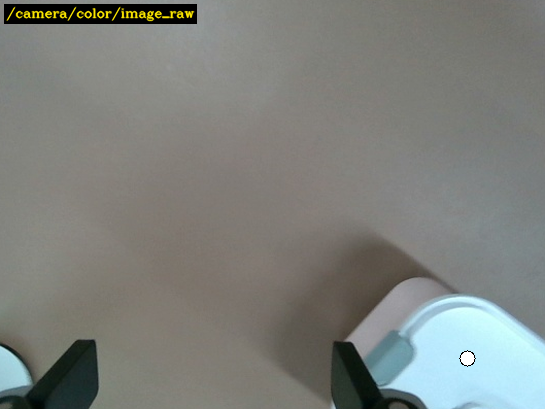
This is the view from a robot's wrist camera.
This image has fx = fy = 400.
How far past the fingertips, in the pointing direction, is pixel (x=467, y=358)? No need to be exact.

0.26 metres

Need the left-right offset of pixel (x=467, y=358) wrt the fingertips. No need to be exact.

right by 0.26 metres

